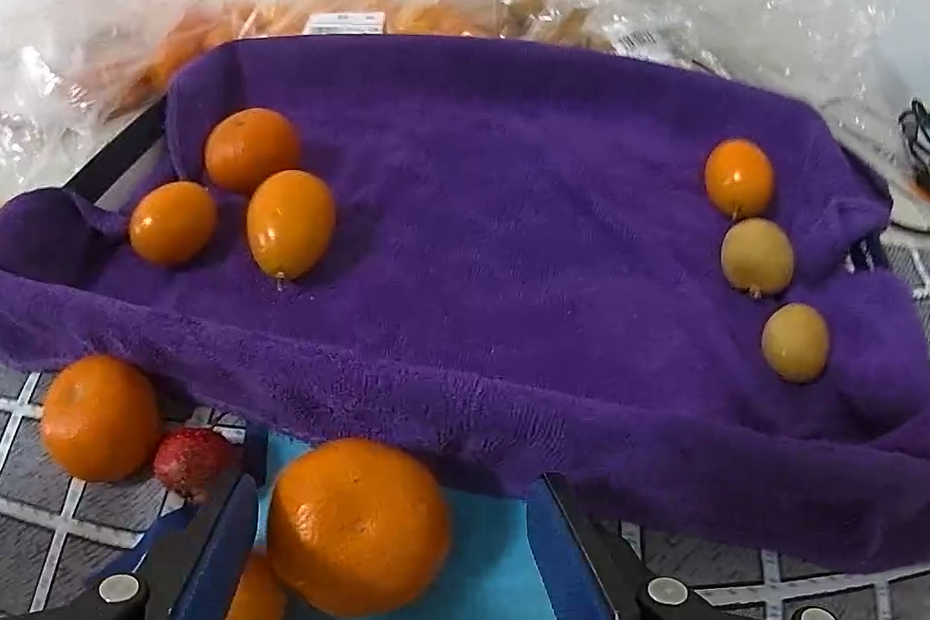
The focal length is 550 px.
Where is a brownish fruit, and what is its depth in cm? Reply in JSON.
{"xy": [759, 264], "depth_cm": 15.3}
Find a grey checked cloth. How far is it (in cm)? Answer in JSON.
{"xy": [12, 525], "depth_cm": 14.4}
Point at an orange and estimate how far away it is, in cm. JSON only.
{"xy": [358, 525], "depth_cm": 10.8}
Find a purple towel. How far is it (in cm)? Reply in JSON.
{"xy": [516, 304], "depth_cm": 17.4}
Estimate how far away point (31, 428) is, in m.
0.168
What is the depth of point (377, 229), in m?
0.202
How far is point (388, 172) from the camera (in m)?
0.225
